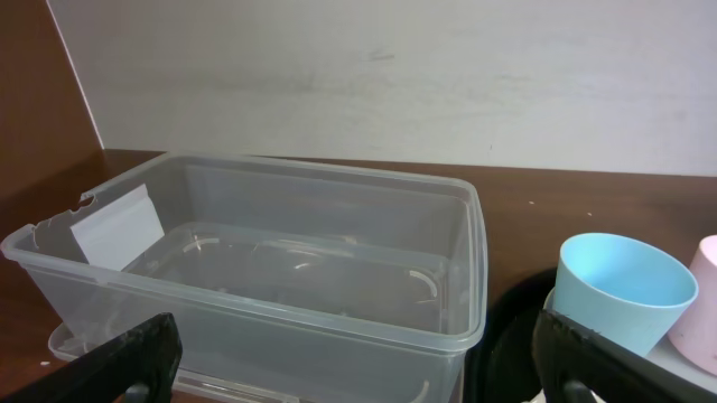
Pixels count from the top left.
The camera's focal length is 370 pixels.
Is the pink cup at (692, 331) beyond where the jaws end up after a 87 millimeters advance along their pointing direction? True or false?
true
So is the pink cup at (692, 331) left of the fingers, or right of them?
right
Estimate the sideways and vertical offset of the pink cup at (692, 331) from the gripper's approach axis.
right 248 millimeters; down 132 millimeters
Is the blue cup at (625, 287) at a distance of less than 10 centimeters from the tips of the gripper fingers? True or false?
false
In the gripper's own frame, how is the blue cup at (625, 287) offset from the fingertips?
right 202 millimeters; down 106 millimeters; forward 147 millimeters
